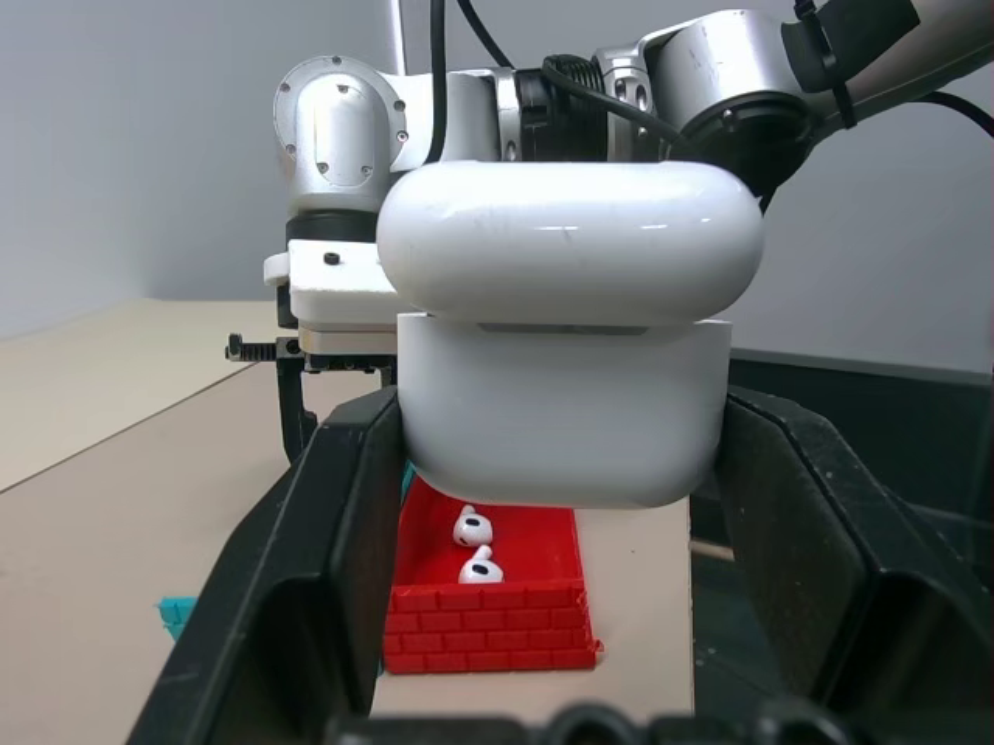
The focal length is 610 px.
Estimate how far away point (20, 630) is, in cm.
23.6
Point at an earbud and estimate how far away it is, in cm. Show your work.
Pixel: (471, 531)
Edges: (456, 519), (488, 544)
Apparent size = sqrt((488 - 456)**2 + (544 - 519)**2) = 41 px
Real size ~ 1.7 cm
Distance = focal length * real size / apparent size = 610 * 1.7 / 41 = 25.3 cm
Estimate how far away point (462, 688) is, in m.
0.199
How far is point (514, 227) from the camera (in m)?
0.075
